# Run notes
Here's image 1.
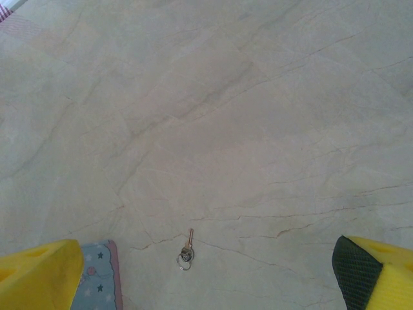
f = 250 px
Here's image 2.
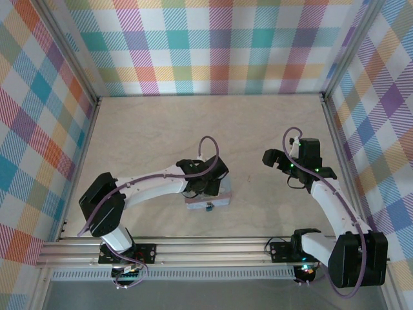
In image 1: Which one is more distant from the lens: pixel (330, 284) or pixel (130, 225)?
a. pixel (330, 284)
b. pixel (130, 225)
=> b
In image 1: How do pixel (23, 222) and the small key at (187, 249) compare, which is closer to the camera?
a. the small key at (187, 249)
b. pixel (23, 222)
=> a
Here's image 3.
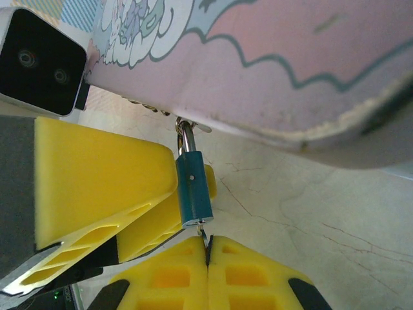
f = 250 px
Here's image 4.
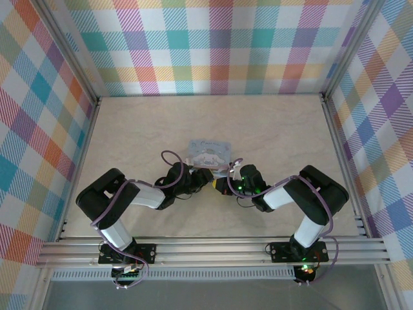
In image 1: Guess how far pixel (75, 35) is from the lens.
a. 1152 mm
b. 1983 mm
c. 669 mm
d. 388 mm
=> d
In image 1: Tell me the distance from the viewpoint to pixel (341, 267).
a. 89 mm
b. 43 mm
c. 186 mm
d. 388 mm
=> a
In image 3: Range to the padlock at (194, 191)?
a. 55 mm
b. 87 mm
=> b
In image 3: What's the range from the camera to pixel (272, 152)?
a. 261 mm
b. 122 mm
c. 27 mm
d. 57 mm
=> b
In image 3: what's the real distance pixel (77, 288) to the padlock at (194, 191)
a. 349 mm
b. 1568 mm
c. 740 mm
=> a
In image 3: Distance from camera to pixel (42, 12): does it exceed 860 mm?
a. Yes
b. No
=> b
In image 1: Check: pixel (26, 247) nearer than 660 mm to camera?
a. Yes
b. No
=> a
